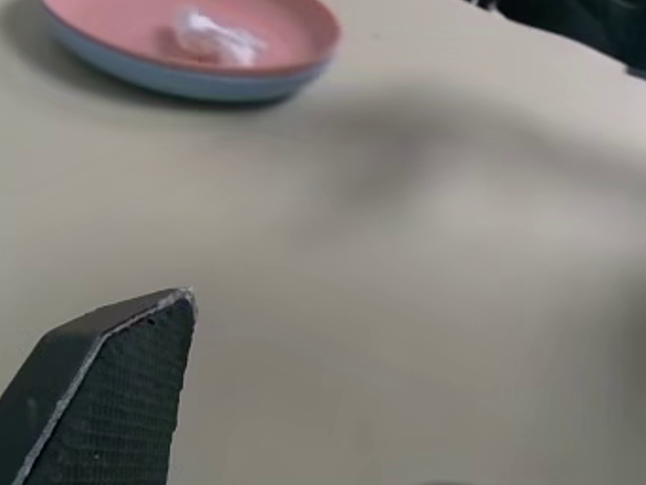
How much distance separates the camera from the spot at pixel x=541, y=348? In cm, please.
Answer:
approximately 32 centimeters
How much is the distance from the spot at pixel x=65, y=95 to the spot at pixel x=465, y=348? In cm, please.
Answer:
approximately 25 centimeters
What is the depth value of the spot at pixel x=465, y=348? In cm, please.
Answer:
approximately 31 centimeters
